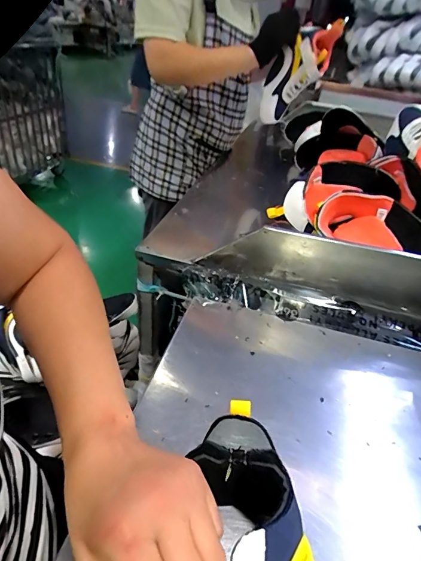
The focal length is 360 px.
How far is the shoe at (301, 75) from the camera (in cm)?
87.5
